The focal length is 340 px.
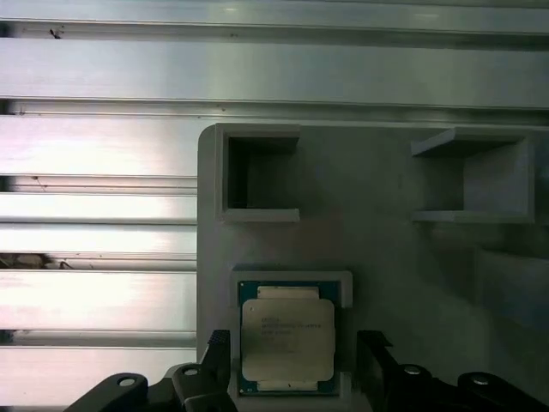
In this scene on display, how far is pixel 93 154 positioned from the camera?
0.174 metres

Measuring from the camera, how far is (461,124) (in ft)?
0.586

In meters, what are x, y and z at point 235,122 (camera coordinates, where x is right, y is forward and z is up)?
(-0.019, 0.176, 0.046)

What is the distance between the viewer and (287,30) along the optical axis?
0.574ft

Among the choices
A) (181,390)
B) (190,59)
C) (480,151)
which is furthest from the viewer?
(190,59)

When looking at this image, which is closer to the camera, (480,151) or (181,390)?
(181,390)

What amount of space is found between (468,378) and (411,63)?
0.147 m

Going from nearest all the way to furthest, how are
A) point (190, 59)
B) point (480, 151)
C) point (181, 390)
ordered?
point (181, 390) → point (480, 151) → point (190, 59)

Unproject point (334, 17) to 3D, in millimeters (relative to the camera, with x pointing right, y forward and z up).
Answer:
(32, 175, 100)

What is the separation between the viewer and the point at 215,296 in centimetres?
16.6

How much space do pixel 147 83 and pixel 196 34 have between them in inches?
1.41

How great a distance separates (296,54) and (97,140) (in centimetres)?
11.2

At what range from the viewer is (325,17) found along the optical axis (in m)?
0.175

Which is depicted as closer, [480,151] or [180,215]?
[480,151]

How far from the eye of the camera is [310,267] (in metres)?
0.169

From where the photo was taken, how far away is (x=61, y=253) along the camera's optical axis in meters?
0.175

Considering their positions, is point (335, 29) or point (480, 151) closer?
point (480, 151)

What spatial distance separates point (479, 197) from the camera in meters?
0.156

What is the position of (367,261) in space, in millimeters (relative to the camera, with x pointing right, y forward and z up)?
(47, 169, -25)

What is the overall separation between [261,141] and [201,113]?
0.162 ft

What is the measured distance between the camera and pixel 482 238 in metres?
0.170

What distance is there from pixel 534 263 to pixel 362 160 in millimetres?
84

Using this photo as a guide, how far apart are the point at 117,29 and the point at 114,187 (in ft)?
0.268
